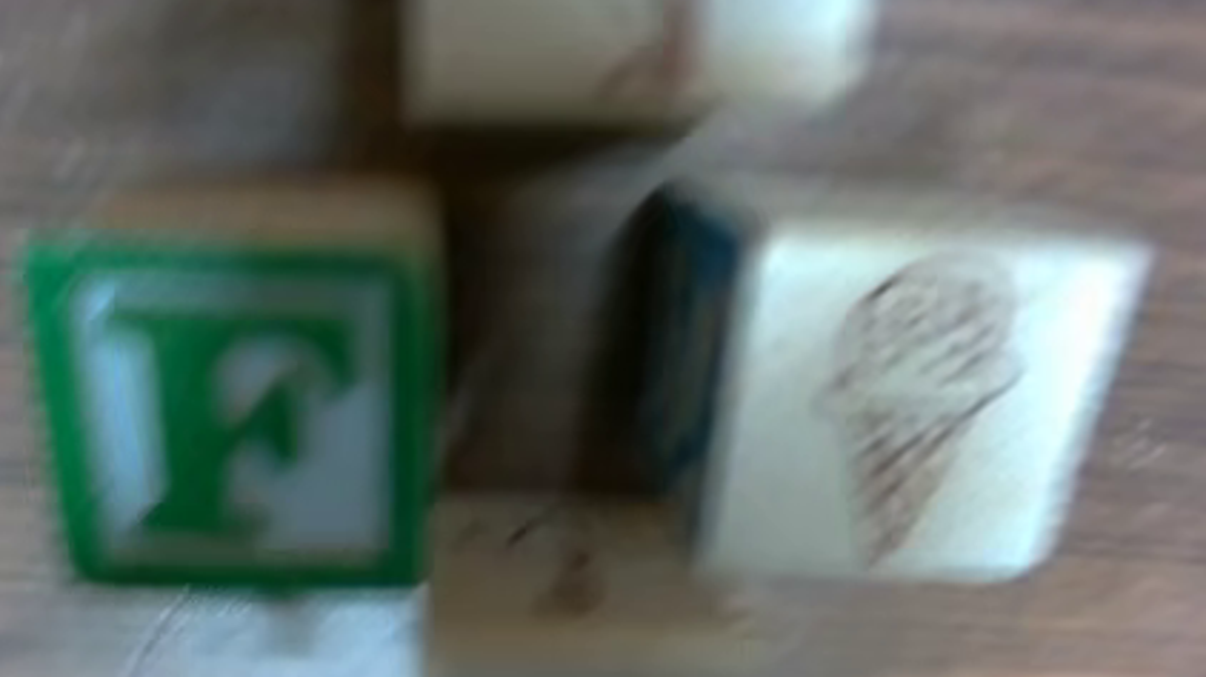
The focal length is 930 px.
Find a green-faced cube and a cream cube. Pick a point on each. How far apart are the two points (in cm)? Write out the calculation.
Green-faced cube: at (235, 335), depth ≈ 6.9 cm
Cream cube: at (895, 324), depth ≈ 7.1 cm
Offset across the image ≈ 5.0 cm
Depth offset = 7.1 − 6.9 = 0.2 cm
Total distance = √(offset across the image² + depth offset²) = √(5.0² + 0.2²) = 5.0 cm
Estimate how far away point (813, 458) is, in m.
0.075
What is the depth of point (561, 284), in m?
0.099
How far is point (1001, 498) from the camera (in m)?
0.078
